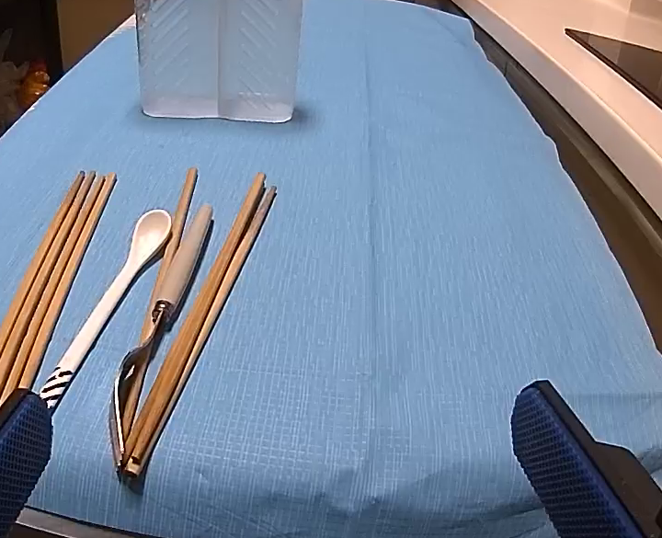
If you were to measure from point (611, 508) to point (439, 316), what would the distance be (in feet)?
0.823

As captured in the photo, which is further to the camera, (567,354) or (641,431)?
(567,354)

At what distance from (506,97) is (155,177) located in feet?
1.386

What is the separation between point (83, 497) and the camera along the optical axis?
0.719ft

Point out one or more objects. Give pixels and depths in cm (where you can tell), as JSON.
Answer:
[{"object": "grey-handled metal fork", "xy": [156, 321], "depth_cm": 28.5}, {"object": "blue cloth", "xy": [420, 234], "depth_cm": 38.4}, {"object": "clear two-compartment utensil holder", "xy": [222, 34]}, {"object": "striped handle", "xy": [111, 298], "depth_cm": 29.9}]

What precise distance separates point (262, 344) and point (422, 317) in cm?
9.4

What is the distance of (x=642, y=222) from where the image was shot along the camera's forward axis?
0.441m

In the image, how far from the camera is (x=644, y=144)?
0.430 metres

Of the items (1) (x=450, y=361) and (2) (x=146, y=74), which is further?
(2) (x=146, y=74)

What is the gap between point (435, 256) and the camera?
368 mm

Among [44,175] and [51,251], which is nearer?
[51,251]

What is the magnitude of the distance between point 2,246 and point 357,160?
0.280 metres

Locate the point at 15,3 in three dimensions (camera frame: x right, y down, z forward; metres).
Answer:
(-0.663, -0.563, 0.966)

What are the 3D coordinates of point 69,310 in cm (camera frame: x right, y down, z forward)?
(-14.7, 2.5, 29.4)

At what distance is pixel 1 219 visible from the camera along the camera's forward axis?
34.8cm

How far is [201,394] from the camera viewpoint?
0.263 m

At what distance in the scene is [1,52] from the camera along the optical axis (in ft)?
3.349

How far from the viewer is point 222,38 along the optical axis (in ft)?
1.486
